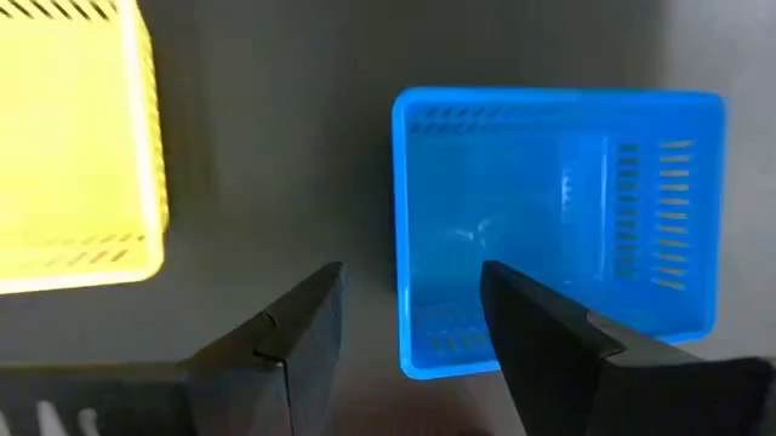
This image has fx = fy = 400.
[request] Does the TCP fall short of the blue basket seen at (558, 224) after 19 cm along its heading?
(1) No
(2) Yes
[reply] 1
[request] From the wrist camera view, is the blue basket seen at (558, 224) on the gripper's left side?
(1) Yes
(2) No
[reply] 2
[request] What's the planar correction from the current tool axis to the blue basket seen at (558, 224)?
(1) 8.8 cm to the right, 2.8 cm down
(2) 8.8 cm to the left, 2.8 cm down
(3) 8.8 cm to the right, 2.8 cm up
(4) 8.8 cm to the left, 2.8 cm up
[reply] 1
